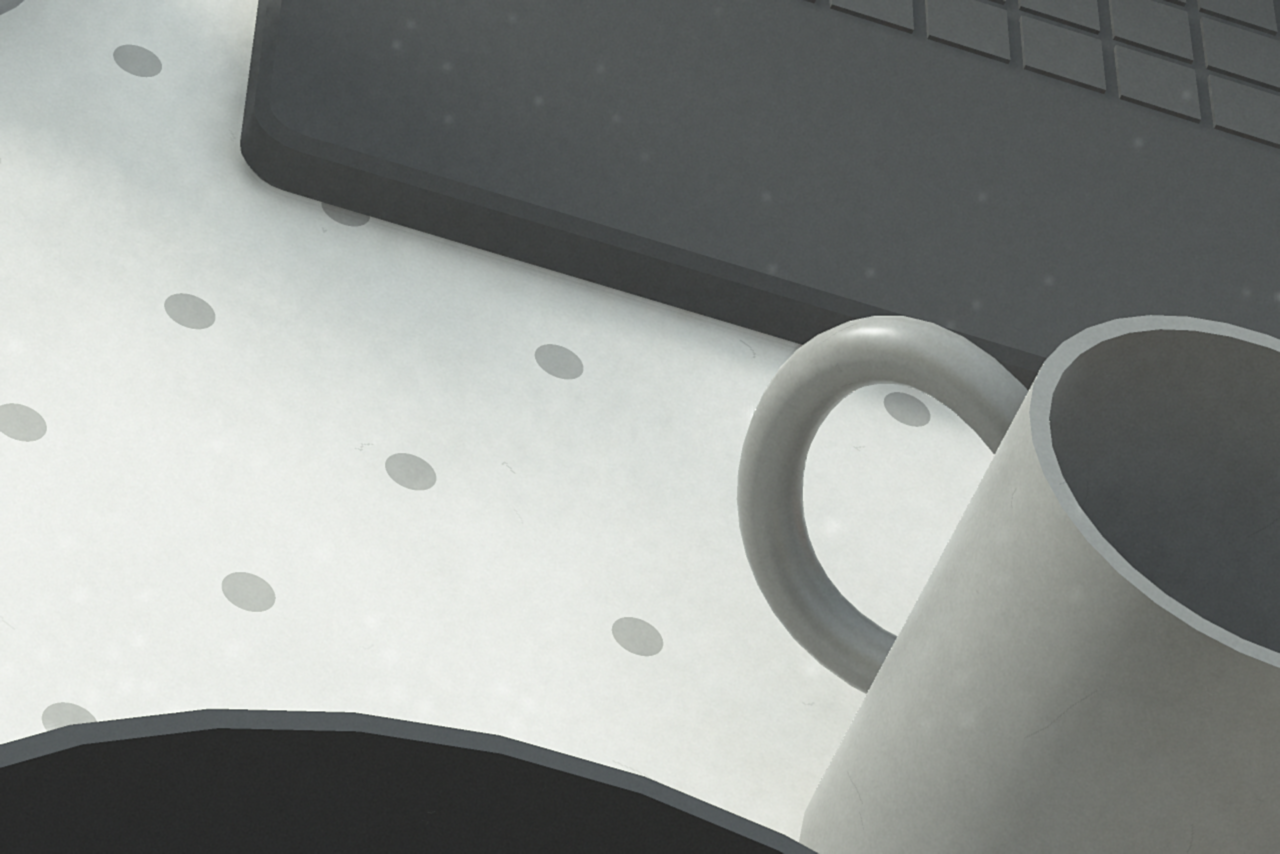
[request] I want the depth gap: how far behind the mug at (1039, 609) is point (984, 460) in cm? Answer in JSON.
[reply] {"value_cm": 14.9}
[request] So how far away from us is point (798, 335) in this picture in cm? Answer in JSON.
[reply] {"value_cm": 83.5}
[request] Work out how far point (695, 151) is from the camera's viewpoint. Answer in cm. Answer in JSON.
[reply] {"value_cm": 84.8}
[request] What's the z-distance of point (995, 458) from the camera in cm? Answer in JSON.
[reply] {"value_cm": 70.4}
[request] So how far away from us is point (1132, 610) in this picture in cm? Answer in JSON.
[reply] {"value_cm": 67.1}
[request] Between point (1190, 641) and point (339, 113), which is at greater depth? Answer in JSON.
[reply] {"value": "point (339, 113)"}
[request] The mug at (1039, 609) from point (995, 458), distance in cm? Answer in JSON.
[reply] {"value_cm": 2.9}
